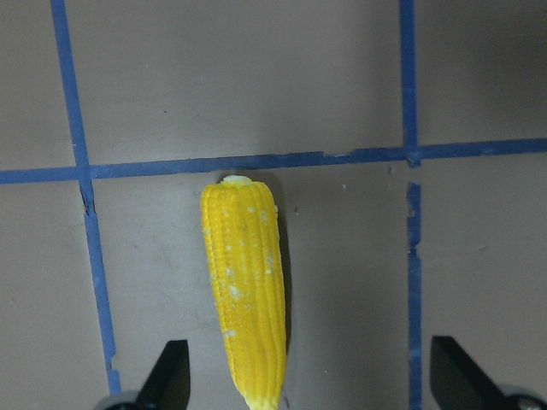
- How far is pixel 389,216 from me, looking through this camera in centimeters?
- approximately 29.0 cm
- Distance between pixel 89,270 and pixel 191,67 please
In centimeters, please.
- approximately 17.0 cm
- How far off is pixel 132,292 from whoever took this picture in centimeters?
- approximately 30.5 cm
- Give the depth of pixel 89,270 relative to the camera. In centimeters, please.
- approximately 30.2 cm
